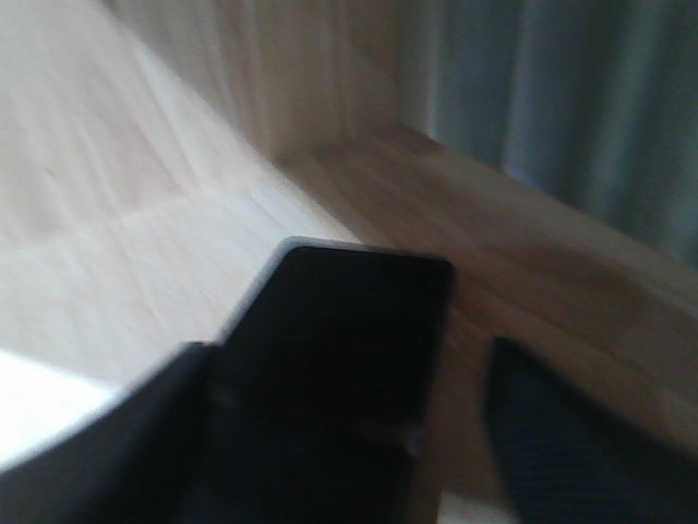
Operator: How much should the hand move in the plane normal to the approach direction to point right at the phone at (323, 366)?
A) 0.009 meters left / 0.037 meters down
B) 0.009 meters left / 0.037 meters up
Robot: A
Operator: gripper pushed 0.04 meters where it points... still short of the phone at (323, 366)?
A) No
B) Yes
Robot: B
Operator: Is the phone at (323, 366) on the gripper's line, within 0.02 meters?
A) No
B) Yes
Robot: A
